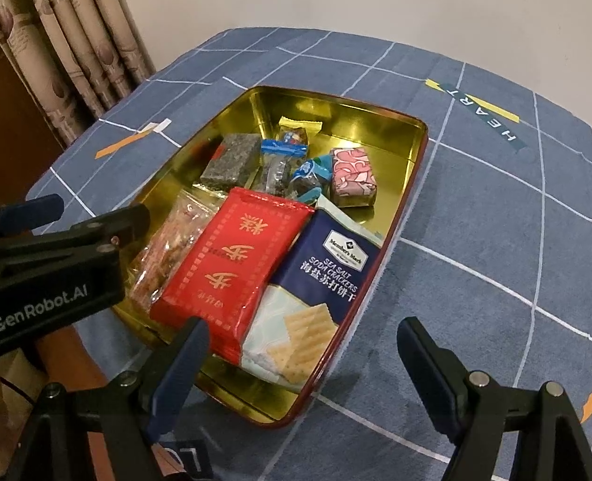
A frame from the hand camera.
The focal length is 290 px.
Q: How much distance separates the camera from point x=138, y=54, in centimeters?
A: approximately 77.2 cm
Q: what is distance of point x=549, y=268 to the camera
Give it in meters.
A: approximately 0.170 m
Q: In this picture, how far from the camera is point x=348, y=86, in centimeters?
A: approximately 32.5 cm
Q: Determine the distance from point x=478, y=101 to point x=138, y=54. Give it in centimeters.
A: approximately 106.3 cm
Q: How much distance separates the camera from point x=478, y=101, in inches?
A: approximately 11.4 in
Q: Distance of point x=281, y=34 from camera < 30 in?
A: yes
